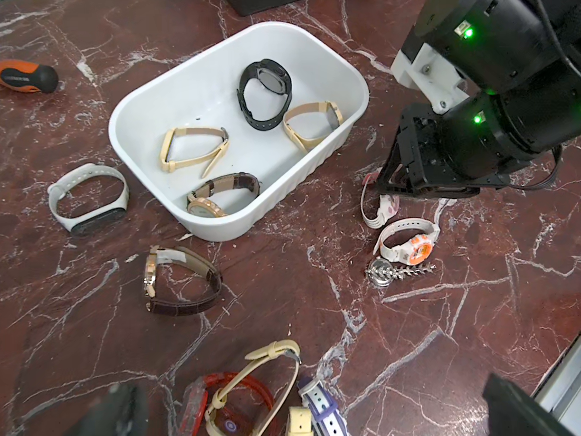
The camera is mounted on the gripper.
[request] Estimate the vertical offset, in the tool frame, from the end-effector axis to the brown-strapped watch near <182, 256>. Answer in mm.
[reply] Down: 102 millimeters
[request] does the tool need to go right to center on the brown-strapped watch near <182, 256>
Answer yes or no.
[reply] No
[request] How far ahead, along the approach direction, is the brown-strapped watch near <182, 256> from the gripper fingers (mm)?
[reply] Roughly 198 millimeters
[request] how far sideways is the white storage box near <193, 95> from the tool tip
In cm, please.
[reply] Left: 13.3 centimeters
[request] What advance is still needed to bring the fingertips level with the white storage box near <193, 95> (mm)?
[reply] Roughly 334 millimeters
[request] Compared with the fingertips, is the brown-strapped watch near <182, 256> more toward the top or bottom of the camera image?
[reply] Top
